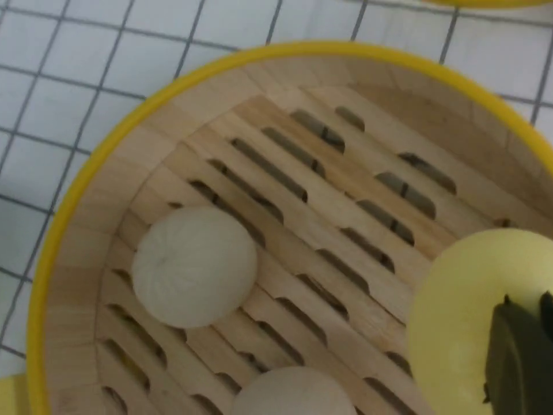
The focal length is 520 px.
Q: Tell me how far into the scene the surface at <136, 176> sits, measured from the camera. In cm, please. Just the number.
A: 25.3
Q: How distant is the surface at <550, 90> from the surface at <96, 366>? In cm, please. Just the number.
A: 24.7
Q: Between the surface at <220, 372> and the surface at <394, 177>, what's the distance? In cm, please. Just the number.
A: 11.7
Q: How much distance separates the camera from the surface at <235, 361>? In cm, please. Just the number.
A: 23.3
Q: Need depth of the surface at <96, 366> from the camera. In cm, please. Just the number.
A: 24.4
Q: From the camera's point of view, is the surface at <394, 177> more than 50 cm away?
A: Nope.
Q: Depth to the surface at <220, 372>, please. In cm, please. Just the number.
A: 23.4
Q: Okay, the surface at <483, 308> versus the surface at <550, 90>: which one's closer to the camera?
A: surface at <483, 308>
